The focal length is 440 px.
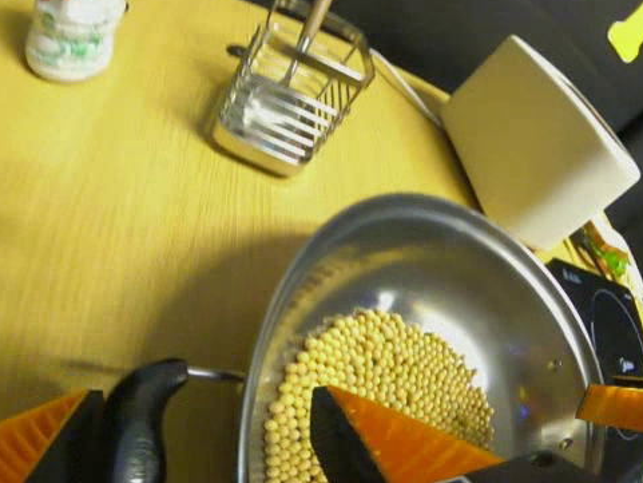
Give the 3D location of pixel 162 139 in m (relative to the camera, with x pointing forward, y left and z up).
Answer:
(0.254, 0.099, 0.073)

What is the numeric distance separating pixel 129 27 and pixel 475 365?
42.2cm

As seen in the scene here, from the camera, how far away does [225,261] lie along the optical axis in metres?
0.230

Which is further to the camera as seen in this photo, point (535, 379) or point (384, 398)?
point (535, 379)

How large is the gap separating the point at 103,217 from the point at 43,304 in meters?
0.063

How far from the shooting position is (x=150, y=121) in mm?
258

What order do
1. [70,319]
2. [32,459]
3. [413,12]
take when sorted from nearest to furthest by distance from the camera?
[32,459] < [70,319] < [413,12]

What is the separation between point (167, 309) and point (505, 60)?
18.58 inches

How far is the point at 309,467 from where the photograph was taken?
0.595ft

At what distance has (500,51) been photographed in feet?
1.467

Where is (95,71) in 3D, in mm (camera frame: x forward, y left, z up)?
(238, 146, 128)

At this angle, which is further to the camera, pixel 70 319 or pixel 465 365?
pixel 465 365

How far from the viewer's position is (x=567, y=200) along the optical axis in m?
0.383

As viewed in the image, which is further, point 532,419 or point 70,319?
point 532,419

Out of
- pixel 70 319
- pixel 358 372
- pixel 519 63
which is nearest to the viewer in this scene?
pixel 70 319

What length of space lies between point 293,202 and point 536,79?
32.1 cm

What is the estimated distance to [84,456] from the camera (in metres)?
0.100

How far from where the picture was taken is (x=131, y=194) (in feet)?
0.713

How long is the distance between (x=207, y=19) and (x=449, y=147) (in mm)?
333

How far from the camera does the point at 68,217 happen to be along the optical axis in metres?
0.187

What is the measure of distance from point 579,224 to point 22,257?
0.507 meters

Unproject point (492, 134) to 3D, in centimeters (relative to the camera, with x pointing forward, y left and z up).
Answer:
(44.8, -19.8, 12.8)

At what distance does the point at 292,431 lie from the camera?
18.9 centimetres
